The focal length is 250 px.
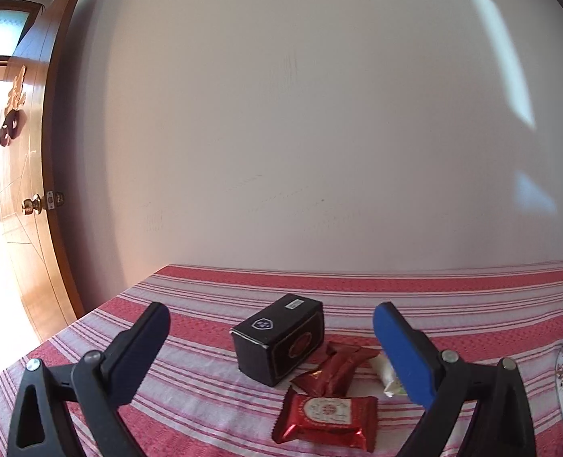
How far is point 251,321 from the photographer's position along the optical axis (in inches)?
8.56

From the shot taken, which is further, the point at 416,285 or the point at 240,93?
the point at 240,93

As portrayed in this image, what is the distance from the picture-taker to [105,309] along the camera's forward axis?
0.329 metres

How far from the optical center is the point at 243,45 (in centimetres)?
40.0

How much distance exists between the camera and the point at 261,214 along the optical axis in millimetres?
475

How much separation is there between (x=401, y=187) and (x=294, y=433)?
0.404 metres

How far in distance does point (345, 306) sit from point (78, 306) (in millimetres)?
792

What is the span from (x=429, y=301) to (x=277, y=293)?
0.241 metres

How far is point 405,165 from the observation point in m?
0.391

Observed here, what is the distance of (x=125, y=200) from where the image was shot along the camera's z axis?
1.816ft

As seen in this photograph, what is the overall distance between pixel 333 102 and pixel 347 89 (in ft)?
0.121

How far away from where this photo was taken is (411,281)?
38.5 cm

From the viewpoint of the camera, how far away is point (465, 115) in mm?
335

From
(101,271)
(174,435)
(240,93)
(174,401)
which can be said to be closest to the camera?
(174,435)

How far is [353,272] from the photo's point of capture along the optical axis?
453 millimetres

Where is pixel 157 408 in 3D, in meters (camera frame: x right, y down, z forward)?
(-0.110, 0.163, 0.157)

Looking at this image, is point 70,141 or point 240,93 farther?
point 70,141

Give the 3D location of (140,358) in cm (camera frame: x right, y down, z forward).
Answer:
(-5.1, 4.7, 7.0)

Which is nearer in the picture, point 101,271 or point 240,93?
point 240,93

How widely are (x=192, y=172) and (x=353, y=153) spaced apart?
325mm

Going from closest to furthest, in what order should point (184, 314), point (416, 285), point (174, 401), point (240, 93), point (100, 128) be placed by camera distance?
point (174, 401)
point (184, 314)
point (416, 285)
point (240, 93)
point (100, 128)

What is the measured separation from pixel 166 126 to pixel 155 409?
1.742 ft

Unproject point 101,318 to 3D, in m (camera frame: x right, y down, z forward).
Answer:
(-0.285, 0.143, 0.297)
